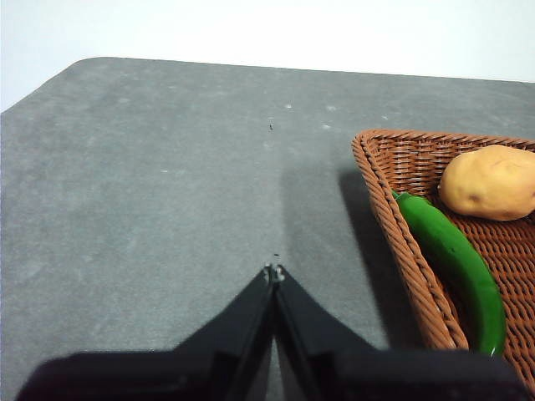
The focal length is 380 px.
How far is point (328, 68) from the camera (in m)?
0.749
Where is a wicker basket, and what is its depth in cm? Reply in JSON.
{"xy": [393, 210], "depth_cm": 25.5}
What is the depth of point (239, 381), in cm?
7.3
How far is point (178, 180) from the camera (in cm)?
38.0
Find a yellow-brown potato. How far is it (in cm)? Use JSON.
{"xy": [489, 183], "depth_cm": 30.6}
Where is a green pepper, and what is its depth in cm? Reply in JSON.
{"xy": [456, 263], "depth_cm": 25.6}
